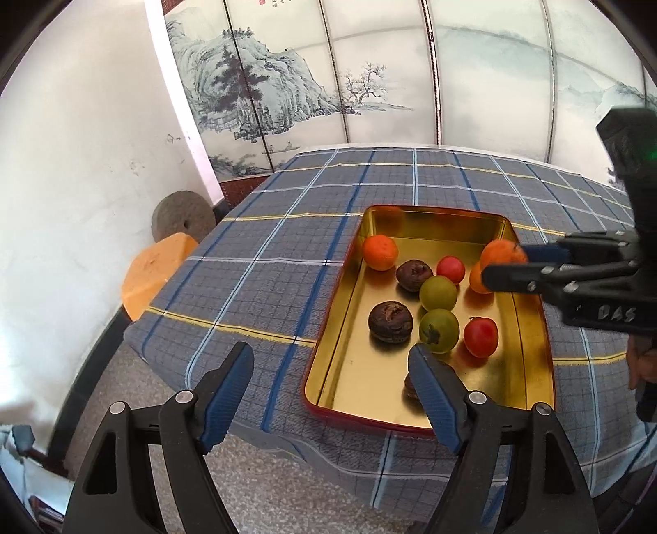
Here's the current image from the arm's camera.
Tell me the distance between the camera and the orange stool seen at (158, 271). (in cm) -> It's about 67 cm away.
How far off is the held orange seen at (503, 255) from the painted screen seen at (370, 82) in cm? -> I get 107 cm.
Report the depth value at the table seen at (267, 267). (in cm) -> Its depth is about 32 cm.
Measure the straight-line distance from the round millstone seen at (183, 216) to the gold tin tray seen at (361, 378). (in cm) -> It comes to 158 cm.
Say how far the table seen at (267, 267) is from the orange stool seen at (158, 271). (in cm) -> My estimate is 58 cm.
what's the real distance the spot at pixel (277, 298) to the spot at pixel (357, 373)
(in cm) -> 13 cm
